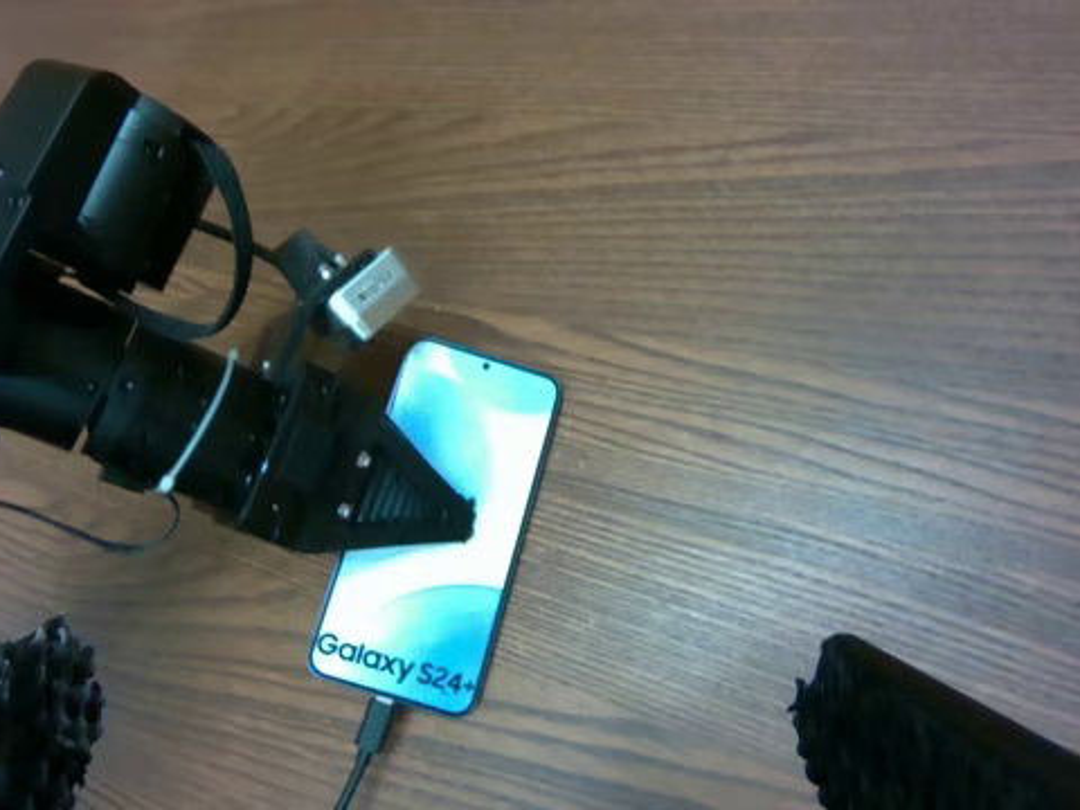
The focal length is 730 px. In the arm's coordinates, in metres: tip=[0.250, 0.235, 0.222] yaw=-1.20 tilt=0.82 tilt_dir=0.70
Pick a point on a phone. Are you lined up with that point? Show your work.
Phone: pixel (406, 637)
Spot straight below the gripper: (644, 661)
Error right in the picture ≈ -0.104 m
Error up in the picture ≈ 0.009 m
Picture right, in the arm's axes = (cos(yaw), sin(yaw)) = (cos(-1.20), sin(-1.20)) = (0.362, -0.932)
Picture up, in the arm's axes = (-sin(yaw), cos(yaw)) = (0.932, 0.362)
Move = error right × picture right + error up × picture up = -0.104 × (0.362, -0.932) + 0.009 × (0.932, 0.362) = (-0.029, 0.100) m
Goal = tip + move = (0.250, 0.235) + (-0.029, 0.100) = (0.221, 0.335) m
Distance to move = √((-0.029)² + 0.100²) = 0.104 m
Lined up (within 0.02 m)? 0.104 ≥ 0.02, so no
